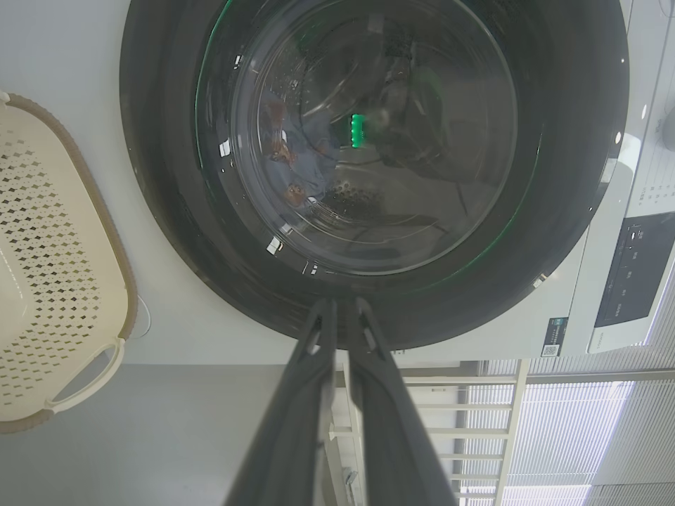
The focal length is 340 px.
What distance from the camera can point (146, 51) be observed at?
1.058 feet

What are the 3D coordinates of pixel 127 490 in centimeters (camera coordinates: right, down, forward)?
(-37.2, 42.1, 58.5)

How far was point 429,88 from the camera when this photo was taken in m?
0.360

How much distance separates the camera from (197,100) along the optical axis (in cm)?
34.2

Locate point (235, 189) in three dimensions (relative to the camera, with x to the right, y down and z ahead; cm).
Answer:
(-11.1, -7.0, 38.8)

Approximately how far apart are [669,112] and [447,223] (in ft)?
0.803

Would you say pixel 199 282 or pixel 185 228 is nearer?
pixel 185 228

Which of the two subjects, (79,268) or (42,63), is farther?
(79,268)

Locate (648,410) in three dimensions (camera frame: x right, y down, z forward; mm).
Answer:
(710, 358, 705)

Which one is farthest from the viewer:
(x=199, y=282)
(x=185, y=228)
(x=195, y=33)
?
(x=199, y=282)

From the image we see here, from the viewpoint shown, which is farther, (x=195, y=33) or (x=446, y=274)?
(x=446, y=274)

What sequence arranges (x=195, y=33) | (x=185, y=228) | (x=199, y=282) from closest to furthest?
(x=195, y=33) < (x=185, y=228) < (x=199, y=282)

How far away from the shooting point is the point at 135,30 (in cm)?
31.6

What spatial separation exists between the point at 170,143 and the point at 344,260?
8.84 inches

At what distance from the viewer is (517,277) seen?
1.215 feet

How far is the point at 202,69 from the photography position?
1.092 ft

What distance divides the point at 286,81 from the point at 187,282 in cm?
28.1

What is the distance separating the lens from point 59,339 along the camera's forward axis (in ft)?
1.401

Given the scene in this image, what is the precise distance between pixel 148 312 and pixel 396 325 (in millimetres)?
353

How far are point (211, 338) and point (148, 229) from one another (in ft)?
0.575

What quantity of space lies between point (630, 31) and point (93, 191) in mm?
588

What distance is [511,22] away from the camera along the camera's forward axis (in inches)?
11.82

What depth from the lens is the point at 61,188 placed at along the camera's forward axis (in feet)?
1.334
